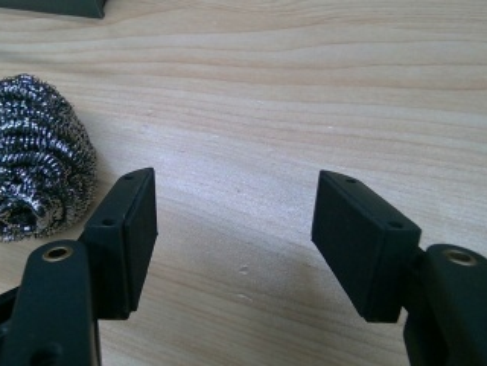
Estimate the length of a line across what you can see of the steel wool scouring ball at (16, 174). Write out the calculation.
Actual span: about 5.7 cm
Edges: (4, 80), (24, 237)
Span in the image = sqrt((24 - 4)^2 + (237 - 80)^2) = 158 px
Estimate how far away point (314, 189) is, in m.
0.13
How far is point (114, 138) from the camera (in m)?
0.15
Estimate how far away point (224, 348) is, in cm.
10.7
